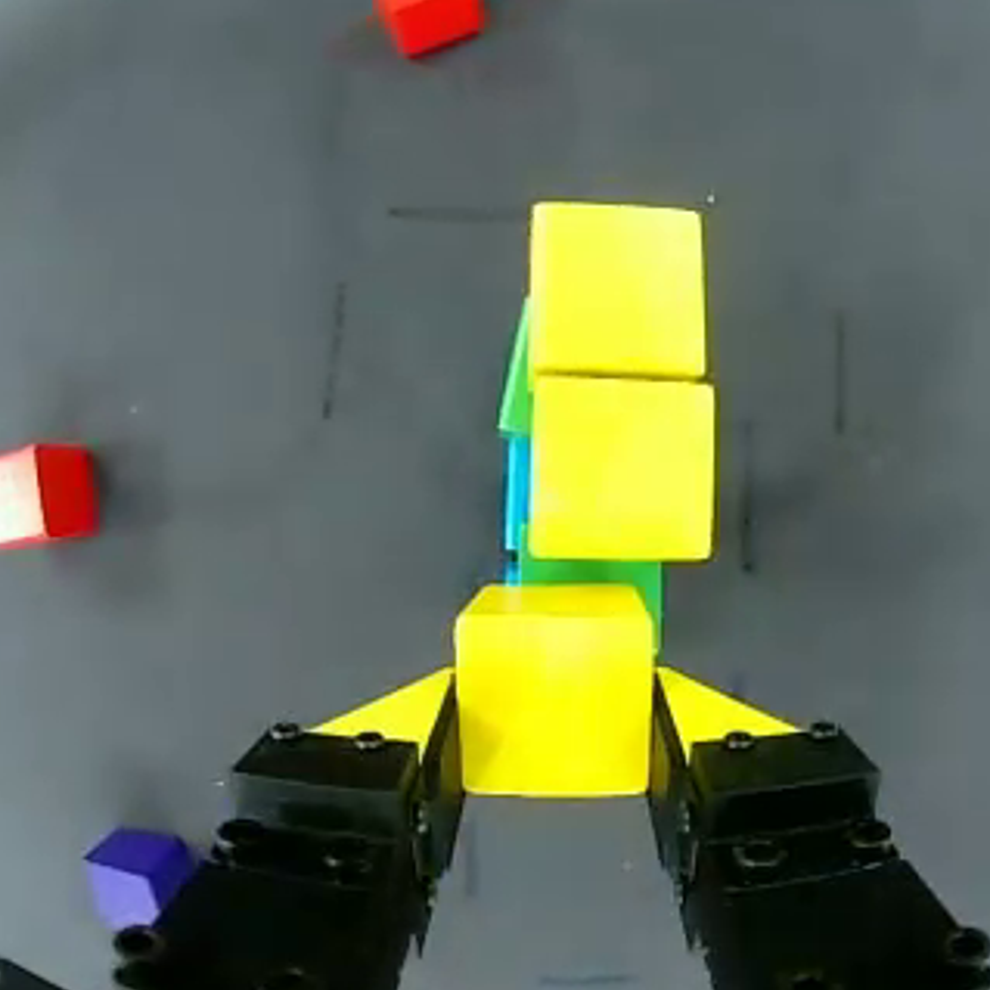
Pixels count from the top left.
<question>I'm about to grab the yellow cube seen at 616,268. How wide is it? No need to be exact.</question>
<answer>1 inch or so.</answer>
